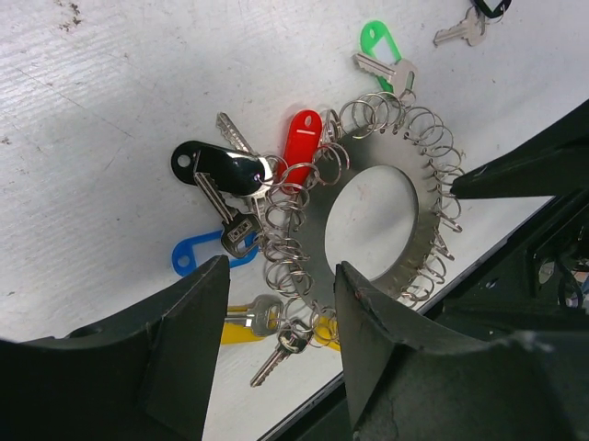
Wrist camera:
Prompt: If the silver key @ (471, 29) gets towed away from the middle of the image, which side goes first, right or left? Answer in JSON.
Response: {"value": "right"}

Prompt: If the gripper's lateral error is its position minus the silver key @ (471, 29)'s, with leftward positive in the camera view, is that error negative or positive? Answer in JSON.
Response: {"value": "positive"}

